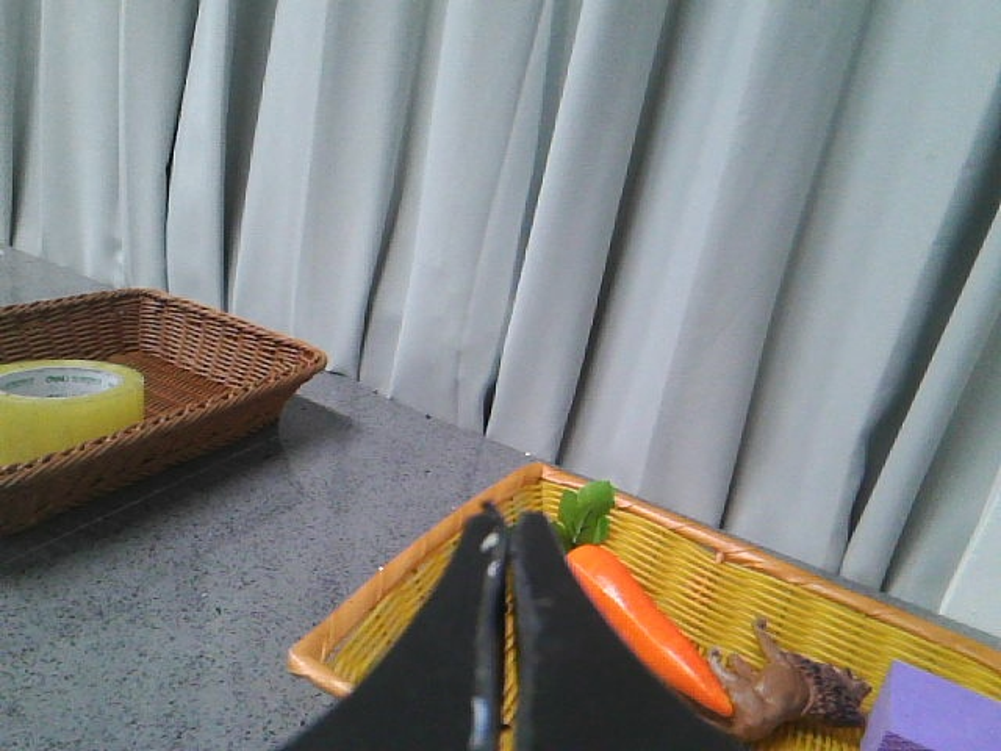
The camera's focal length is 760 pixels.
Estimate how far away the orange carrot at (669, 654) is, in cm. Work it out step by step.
Physical span ≈ 13.8 cm
Edges: (576, 547), (722, 715)
Span in pixels = sqrt((722 - 576)^2 + (715 - 547)^2) = 223 px
Distance = focal length * physical span / span in pixels = 760 * 13.8 / 223 = 47.0 cm
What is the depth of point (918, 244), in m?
0.585
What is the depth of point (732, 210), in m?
0.625
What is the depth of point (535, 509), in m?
0.579
